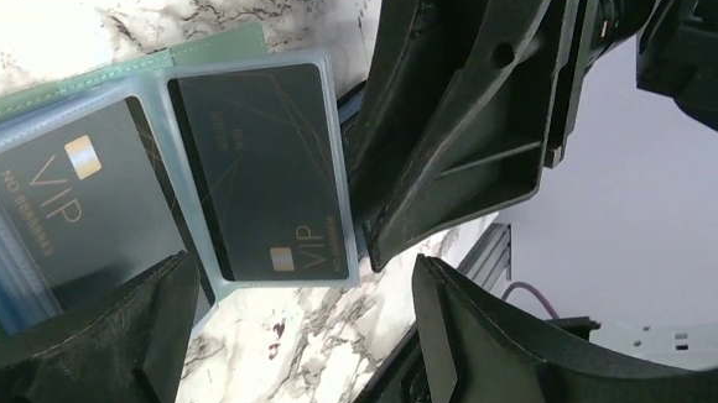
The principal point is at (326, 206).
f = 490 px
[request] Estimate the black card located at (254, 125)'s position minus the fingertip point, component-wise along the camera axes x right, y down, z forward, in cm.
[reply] (-1.8, -4.7, 1.7)
